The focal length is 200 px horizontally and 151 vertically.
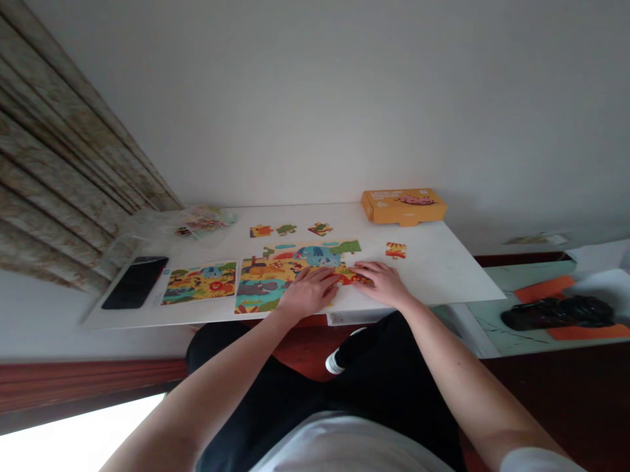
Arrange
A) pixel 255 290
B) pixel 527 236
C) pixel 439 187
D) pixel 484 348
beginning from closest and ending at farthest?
pixel 255 290 → pixel 484 348 → pixel 439 187 → pixel 527 236

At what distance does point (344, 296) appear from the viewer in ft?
1.509

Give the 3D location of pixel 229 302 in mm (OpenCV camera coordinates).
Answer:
(-186, 193, 447)

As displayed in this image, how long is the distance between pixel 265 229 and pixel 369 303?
15.19 inches

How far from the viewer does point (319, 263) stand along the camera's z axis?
0.519 metres

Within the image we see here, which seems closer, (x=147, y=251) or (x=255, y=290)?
(x=255, y=290)

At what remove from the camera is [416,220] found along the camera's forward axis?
2.040 feet

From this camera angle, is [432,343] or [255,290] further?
[255,290]

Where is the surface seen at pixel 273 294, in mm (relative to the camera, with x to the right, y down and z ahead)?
(-93, 175, 460)

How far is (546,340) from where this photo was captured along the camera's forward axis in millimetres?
619

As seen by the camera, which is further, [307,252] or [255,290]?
[307,252]

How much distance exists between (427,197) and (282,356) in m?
1.095

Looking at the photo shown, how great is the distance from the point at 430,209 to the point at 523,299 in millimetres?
556

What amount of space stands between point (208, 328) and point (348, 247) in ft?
1.720

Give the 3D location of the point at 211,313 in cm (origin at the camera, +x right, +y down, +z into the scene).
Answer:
(-21.5, 21.6, 42.6)

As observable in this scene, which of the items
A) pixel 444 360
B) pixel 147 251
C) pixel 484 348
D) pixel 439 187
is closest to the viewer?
pixel 444 360

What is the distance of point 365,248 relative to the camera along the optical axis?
1.835ft

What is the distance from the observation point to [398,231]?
0.607 meters

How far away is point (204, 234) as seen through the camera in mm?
588

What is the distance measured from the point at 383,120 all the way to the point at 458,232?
0.771 m

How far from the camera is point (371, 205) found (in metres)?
0.613

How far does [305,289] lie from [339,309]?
3.75 inches

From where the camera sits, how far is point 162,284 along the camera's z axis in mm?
485
